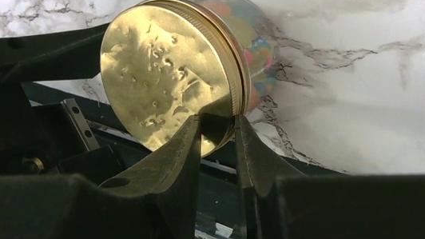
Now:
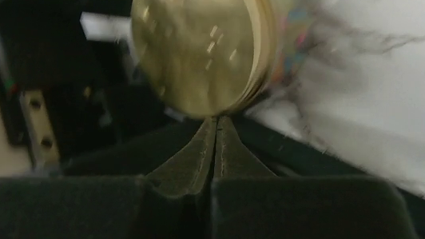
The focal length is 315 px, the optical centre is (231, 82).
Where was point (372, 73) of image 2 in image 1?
[339, 87]
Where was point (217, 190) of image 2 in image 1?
on the gripper
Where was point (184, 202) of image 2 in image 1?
on the gripper
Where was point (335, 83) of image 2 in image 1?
[307, 100]
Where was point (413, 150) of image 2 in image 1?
[387, 151]
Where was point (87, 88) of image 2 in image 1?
moved
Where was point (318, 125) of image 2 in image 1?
[298, 140]
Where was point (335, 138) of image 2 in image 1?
[315, 150]
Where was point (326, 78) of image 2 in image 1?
[298, 96]
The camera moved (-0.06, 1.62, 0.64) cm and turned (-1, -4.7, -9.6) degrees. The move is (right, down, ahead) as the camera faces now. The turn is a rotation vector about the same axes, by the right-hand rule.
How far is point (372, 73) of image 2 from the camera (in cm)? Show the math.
In image 1: (339, 87)
Lens distortion: small
With the camera's turn undone = (339, 87) rotated by (1, 4.7, 9.6) degrees = (367, 102)
Shift in y = 102 - 73 = 29 px
Pixels from centre = 102 - 82 = 20 px
Depth = (focal length * move down - pixels from centre * move ahead) / shift = (315 * 1.62 - 20 * 0.64) / 29 = (510.3 - 12.8) / 29 = 497.5 / 29 = 17.2 cm
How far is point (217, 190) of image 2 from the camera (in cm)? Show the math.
In image 1: it moves with the camera, so can't triangulate
Depth ≈ 3.4 cm
